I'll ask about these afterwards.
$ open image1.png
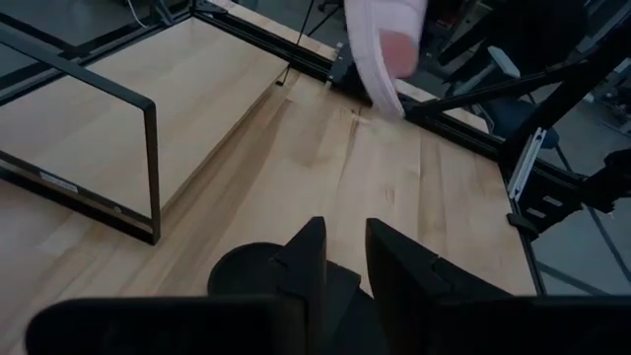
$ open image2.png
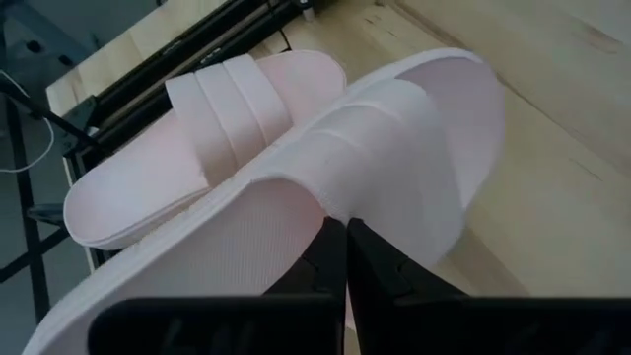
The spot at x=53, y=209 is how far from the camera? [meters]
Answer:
about 0.312 m
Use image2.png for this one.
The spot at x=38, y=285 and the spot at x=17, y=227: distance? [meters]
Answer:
about 0.420 m
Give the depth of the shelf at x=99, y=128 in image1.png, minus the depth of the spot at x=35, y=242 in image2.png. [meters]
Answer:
-1.201 m
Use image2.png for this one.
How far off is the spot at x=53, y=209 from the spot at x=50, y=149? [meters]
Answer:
about 1.826 m
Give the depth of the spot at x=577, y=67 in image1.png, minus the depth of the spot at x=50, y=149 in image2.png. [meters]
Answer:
-1.152 m
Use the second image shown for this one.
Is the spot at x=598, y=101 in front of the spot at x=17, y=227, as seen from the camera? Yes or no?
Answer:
yes
